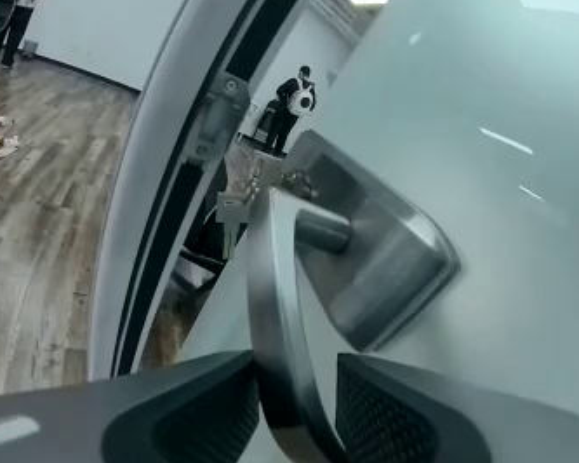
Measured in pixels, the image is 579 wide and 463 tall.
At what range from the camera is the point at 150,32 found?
10.465 feet

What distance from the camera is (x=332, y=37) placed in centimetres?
417.5

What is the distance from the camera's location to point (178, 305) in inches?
49.31

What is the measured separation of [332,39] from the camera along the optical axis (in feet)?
13.743

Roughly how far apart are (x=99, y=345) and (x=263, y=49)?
0.382m

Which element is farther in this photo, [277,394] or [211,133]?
[211,133]

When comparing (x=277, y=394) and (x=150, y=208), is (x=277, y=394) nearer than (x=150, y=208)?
Yes

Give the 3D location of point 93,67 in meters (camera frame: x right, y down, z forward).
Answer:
(-3.140, -2.572, 3.199)

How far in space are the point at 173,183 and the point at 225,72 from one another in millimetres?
95

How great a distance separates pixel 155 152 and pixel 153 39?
184.26 inches

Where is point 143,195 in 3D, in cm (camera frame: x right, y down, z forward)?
(-11.9, -2.8, 19.8)

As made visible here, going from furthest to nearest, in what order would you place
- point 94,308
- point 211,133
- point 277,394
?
point 94,308, point 211,133, point 277,394

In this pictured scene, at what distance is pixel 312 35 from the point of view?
4065 mm

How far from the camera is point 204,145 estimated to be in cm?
19.3

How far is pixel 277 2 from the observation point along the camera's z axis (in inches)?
5.83

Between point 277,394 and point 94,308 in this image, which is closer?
point 277,394

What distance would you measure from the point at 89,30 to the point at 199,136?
5.053m

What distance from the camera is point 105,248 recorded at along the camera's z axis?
0.737 feet

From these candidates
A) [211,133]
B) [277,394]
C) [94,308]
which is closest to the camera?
[277,394]

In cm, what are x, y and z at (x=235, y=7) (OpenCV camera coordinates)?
(-3.6, -14.5, 13.8)

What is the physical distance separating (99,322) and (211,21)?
1.074 ft

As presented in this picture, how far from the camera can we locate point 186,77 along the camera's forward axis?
157mm
